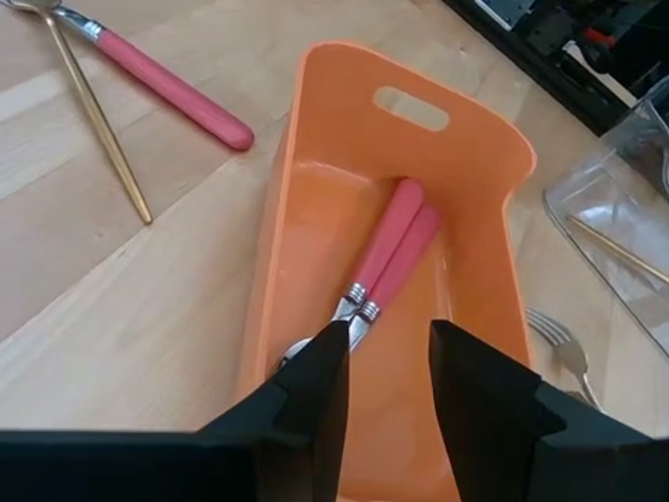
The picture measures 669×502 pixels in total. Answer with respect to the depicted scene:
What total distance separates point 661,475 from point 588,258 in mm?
384

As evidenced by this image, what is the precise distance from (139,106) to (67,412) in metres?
0.162

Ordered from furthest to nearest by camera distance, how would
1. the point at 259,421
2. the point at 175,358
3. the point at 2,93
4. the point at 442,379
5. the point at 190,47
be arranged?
the point at 190,47 → the point at 2,93 → the point at 175,358 → the point at 442,379 → the point at 259,421

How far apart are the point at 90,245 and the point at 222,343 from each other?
7.2cm

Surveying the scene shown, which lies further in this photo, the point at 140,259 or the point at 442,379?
the point at 140,259

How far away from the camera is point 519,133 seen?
0.256m

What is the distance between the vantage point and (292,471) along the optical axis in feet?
0.149

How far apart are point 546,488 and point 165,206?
21.4 centimetres

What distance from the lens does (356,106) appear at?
253 mm

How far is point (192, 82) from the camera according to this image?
11.09 inches

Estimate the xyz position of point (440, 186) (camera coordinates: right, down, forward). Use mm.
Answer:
(68, -41, 293)

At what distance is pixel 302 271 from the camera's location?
0.246m

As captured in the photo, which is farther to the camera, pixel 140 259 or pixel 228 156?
pixel 228 156

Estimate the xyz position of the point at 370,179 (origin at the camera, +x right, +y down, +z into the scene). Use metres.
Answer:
(0.023, -0.045, 0.295)

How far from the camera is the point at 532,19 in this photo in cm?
48.5

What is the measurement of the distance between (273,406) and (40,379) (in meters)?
0.151

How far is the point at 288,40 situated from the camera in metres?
0.344

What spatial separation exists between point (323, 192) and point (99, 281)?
13.2 centimetres

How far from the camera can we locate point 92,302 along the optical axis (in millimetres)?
194

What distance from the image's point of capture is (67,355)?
18.1cm

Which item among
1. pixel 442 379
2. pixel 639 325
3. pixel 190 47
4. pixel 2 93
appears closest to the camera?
pixel 442 379

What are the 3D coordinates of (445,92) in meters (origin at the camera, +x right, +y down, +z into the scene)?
(0.060, -0.086, 0.250)

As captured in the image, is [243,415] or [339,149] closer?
[243,415]
